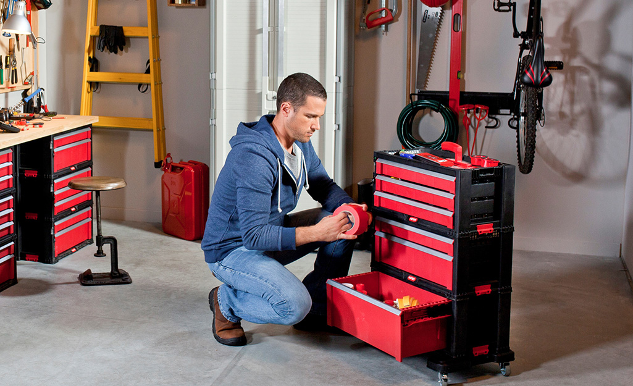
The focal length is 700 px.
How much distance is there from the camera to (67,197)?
4.34 metres

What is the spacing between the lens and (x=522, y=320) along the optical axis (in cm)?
348

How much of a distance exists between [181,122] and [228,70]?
2.48 ft

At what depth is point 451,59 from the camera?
4676 millimetres

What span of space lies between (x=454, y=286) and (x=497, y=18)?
2.53 meters

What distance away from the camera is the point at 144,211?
17.8ft

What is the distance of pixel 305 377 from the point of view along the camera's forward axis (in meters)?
2.81

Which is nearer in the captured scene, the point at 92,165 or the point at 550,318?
the point at 550,318

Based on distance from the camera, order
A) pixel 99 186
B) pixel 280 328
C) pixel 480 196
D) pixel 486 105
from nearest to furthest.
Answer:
pixel 480 196 → pixel 280 328 → pixel 99 186 → pixel 486 105

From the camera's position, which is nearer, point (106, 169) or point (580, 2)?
point (580, 2)

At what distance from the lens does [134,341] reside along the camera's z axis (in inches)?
124

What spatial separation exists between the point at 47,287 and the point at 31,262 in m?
0.52

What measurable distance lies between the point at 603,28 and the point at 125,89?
11.0 ft

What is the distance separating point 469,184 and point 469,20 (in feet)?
7.80

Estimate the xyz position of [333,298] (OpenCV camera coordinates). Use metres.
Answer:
(0.07, 0.45, 3.02)

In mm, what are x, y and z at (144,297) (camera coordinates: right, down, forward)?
(-910, 553, 3730)

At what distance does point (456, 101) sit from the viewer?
4688 mm

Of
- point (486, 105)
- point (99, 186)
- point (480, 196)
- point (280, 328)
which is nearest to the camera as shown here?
point (480, 196)

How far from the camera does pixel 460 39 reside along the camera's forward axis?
4645 mm

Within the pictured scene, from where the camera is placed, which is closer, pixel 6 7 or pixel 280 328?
pixel 280 328

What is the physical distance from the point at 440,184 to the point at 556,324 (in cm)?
121

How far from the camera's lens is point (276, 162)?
2.94 m

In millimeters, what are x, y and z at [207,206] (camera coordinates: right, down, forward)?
(-773, 97, 5004)
